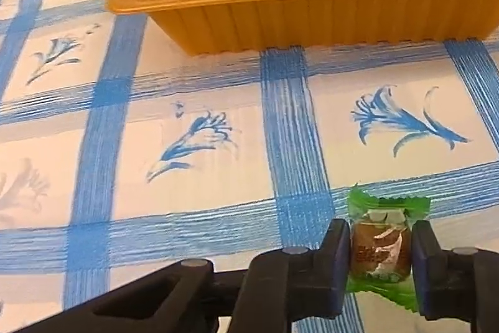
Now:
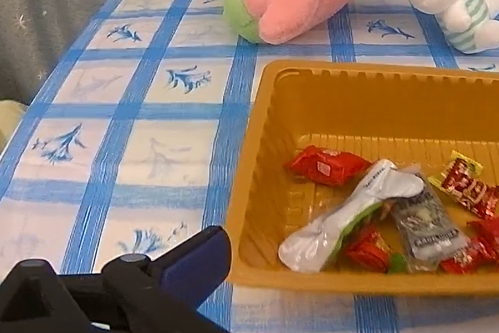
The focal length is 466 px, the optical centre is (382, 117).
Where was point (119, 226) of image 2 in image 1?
[38, 41]
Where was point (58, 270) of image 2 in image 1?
out of view
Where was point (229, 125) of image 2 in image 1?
out of view
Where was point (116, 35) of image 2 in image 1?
out of view
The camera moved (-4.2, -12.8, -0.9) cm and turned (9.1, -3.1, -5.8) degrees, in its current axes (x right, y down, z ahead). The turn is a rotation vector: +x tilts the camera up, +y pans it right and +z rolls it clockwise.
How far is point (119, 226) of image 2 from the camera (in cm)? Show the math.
In image 1: (38, 41)
Lens distortion: too large to triangulate
Estimated depth ~ 32.4 cm
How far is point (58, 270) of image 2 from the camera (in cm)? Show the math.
In image 1: out of view, so can't triangulate
Estimated depth ~ 28.2 cm
